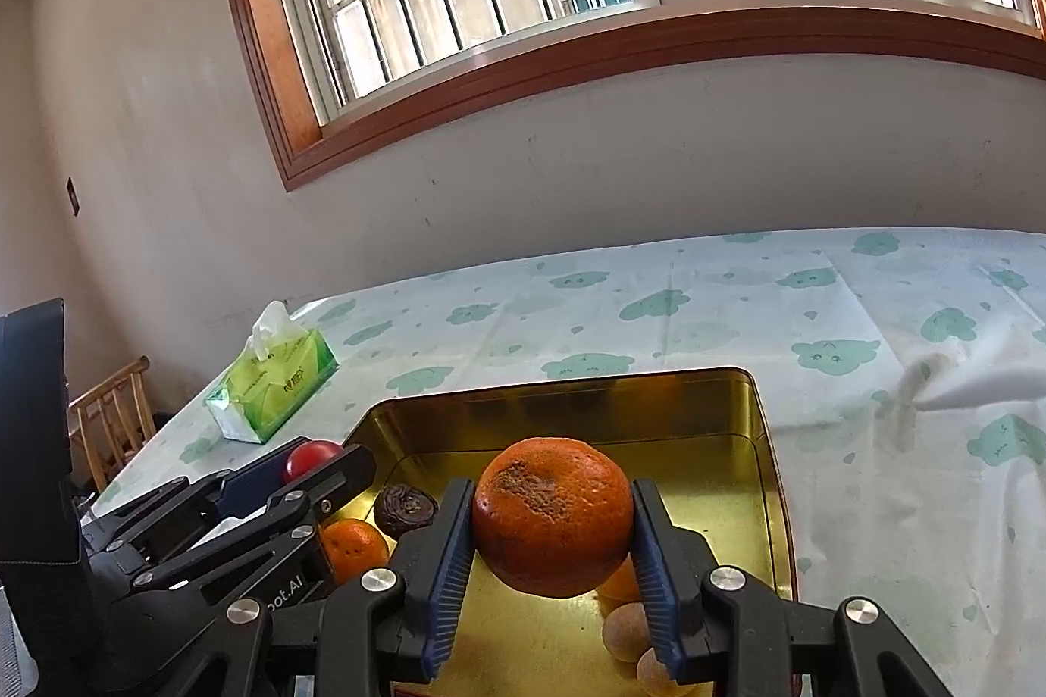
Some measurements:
1. How wide is the large orange at pixel (552, 501) from the gripper's point of view? Roughly is fine. Spell it out.
Four centimetres.
2. In three-dimensional space, how far apart are the gold tin tray at pixel (530, 658) and the large orange at pixel (552, 501)? Roughly is fine. Spell it out.
Twelve centimetres.
3. Where along the depth axis is the gold tin tray, counting from the camera? Roughly is fine. Spell it out.
Eighteen centimetres.
